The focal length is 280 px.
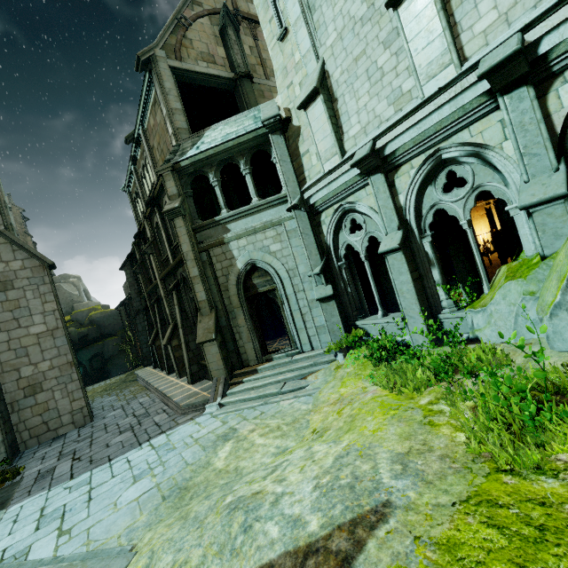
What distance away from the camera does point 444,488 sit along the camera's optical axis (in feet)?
10.1

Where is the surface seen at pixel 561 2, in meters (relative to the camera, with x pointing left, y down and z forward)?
(-4.42, -4.49, 4.53)

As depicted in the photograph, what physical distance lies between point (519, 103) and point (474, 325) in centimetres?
464

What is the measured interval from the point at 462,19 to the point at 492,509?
8376mm

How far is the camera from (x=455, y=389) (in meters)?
4.59

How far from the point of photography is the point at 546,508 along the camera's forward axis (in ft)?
7.95

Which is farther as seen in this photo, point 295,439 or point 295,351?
point 295,351

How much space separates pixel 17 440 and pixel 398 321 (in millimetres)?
15611

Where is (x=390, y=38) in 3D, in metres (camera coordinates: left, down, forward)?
(-2.67, -6.13, 7.09)

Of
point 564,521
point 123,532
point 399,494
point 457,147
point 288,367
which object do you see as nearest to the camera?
point 564,521

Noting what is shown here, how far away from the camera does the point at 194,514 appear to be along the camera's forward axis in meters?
4.53

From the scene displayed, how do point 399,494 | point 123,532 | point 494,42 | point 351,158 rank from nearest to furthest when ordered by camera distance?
point 399,494, point 123,532, point 494,42, point 351,158

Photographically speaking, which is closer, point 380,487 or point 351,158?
point 380,487

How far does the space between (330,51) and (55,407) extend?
17385mm

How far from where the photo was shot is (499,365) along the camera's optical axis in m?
5.09

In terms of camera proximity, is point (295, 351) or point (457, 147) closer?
point (457, 147)

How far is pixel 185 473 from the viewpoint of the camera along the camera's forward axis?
6.36m

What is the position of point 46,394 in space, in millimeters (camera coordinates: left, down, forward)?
(10364, 4824, 12398)

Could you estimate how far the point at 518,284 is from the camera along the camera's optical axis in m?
5.60

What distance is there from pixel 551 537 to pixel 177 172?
13.1 m

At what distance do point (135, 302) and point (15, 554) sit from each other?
19995 millimetres

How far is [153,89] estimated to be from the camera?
1383cm

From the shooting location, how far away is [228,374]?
35.5 feet
